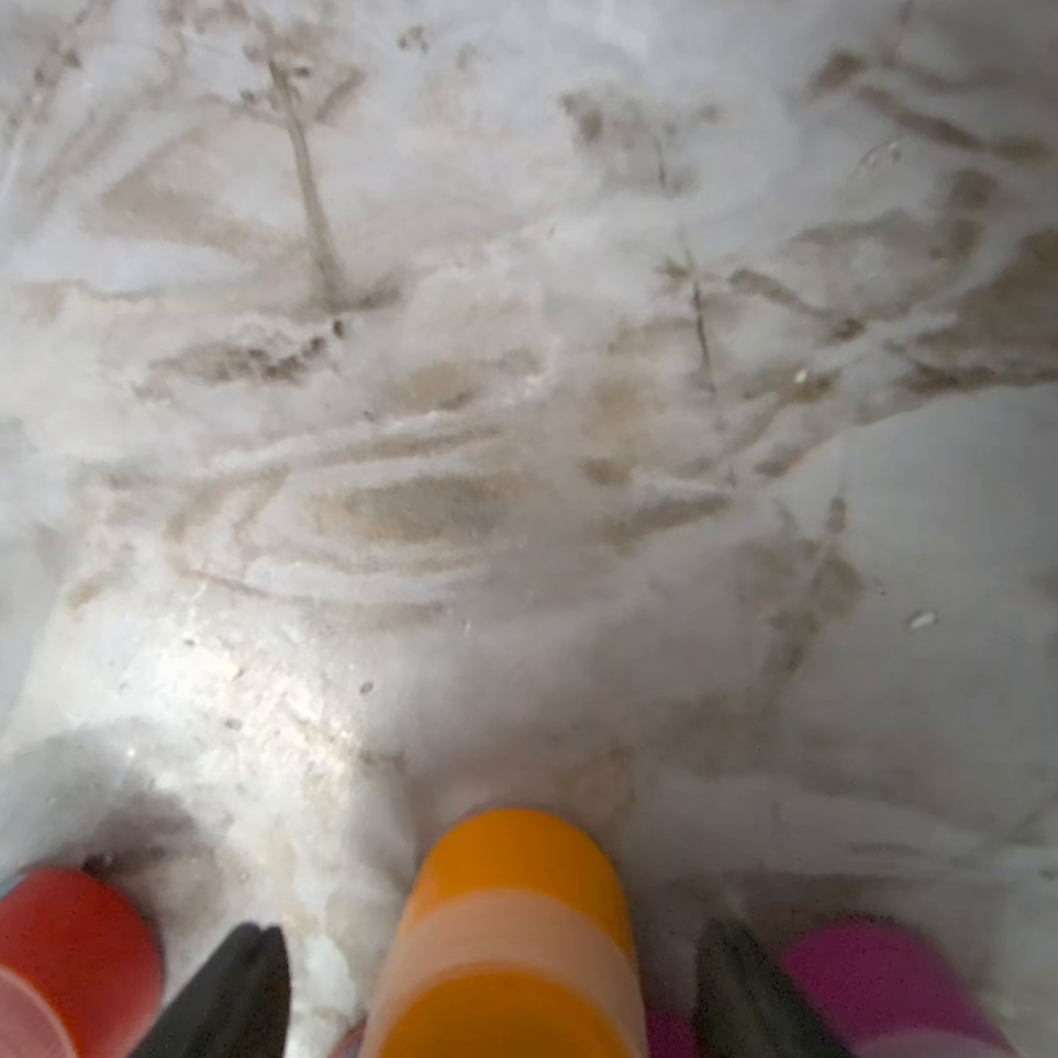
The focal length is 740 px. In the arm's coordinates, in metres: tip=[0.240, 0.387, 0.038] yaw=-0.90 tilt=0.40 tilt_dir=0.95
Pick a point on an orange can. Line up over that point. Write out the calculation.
Orange can: at (503, 1048)
Spot straight below the gripper: (497, 960)
Gap right in the picture: about 0.002 m
Gap up in the picture: about 0.000 m
Picture right, in the arm's axes = (cos(yaw), sin(yaw)) = (cos(-0.90), sin(-0.90)) = (0.622, -0.783)
Picture up, in the arm's axes = (-sin(yaw), cos(yaw)) = (0.783, 0.622)
Move = gap right * picture right + gap up * picture up = 0.002 * (0.622, -0.783) + 0.000 * (0.783, 0.622) = (0.001, -0.002) m
New position = tip + move = (0.240, 0.387) + (0.001, -0.002) = (0.241, 0.385) m
Distance to move = sqrt(0.001^2 + (-0.002)^2) = 0.002 m
Lined up to begin with (within 0.02 m)? 0.002 < 0.02, so yes
